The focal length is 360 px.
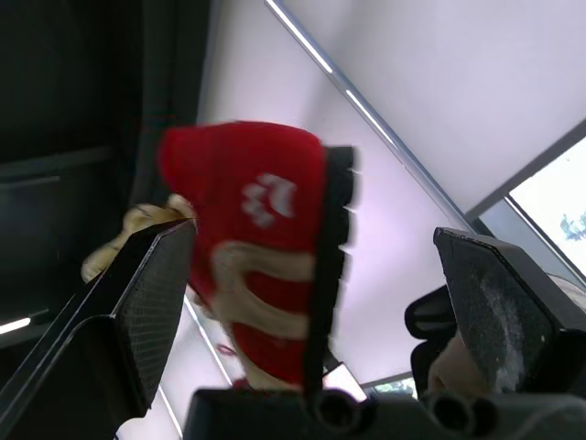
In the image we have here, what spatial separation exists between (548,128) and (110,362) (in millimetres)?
1100

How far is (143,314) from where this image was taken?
2.80 inches

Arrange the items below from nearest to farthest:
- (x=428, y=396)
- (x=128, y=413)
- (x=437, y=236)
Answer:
1. (x=428, y=396)
2. (x=128, y=413)
3. (x=437, y=236)

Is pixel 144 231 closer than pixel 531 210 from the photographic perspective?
Yes

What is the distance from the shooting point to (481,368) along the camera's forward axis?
0.270 feet

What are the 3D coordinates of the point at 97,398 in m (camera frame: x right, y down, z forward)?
(-0.035, 0.032, 0.064)

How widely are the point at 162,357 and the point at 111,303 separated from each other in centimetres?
2.4

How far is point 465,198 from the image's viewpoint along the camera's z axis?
108.0 cm

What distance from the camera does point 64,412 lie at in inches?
2.27

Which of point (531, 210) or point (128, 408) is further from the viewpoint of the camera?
point (531, 210)

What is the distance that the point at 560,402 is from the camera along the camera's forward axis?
4.8cm

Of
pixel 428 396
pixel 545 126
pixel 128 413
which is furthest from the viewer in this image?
pixel 545 126

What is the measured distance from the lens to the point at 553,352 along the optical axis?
0.203 feet

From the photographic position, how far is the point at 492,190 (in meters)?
1.02

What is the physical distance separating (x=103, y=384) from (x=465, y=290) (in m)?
0.08

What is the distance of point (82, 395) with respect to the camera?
0.06m

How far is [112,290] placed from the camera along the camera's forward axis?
2.62 inches

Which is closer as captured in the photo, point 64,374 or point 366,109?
point 64,374

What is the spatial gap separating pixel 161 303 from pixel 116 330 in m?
0.02

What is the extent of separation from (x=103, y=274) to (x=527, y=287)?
83mm

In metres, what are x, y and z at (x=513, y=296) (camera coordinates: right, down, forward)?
(0.044, 0.015, 0.071)

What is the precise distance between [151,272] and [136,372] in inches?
0.76

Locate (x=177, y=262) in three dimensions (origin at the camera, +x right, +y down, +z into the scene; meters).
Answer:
(-0.029, 0.010, 0.091)
